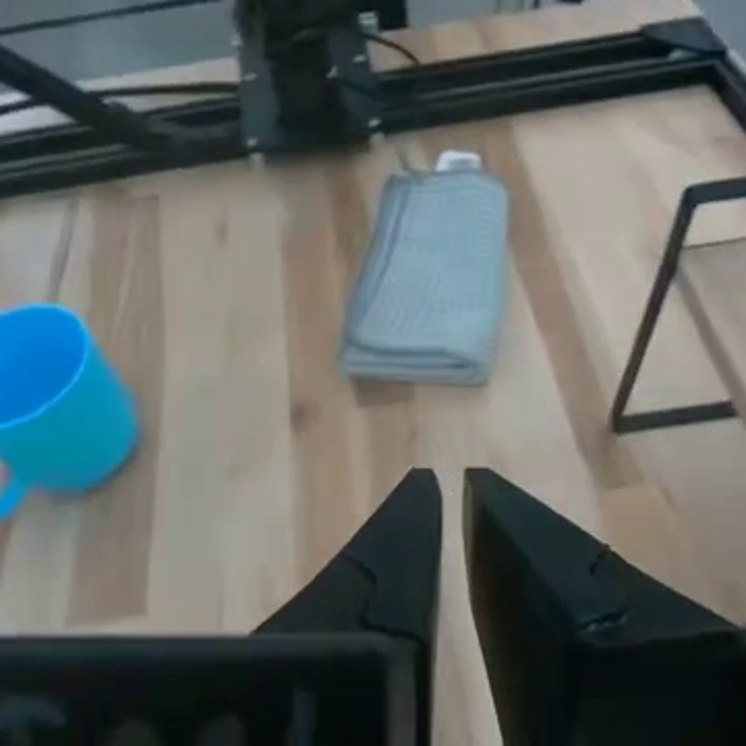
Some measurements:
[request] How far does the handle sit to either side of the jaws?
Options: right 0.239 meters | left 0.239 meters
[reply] left 0.239 meters
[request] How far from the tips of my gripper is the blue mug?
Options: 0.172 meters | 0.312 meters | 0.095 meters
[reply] 0.312 meters
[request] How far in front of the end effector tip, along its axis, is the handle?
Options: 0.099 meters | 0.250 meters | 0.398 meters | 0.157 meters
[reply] 0.250 meters
